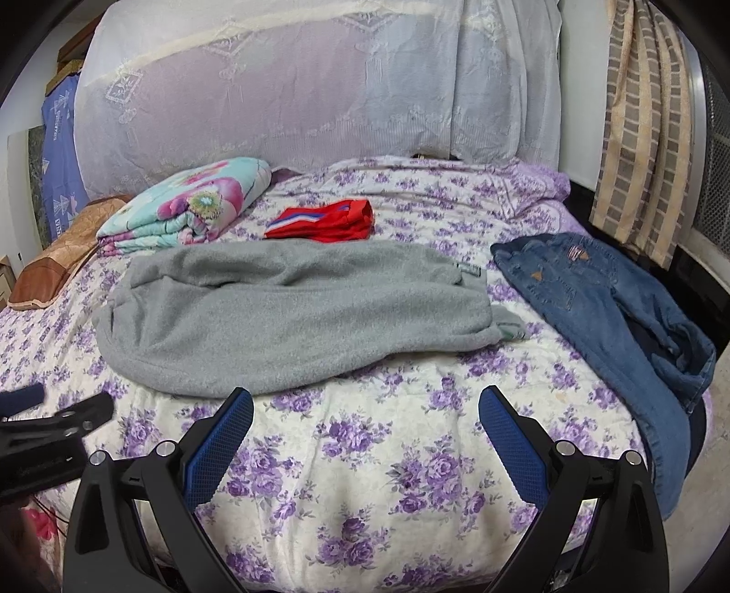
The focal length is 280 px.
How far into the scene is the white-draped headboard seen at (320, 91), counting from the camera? about 65.0 cm
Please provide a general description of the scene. The photo shows a bed covered with a white and purple floral bedspread, with a pale draped covering behind it. A large gray cloth item lies across the middle, with a folded floral quilt and a red folded cloth behind it and blue denim clothing to the right. Black gripper jaws with blue pads are visible in the foreground.
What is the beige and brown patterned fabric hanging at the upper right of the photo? It is a curtain hanging beside a window.
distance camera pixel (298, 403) about 25.9 cm
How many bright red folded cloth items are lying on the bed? One.
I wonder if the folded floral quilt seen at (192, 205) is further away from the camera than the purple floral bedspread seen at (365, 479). yes
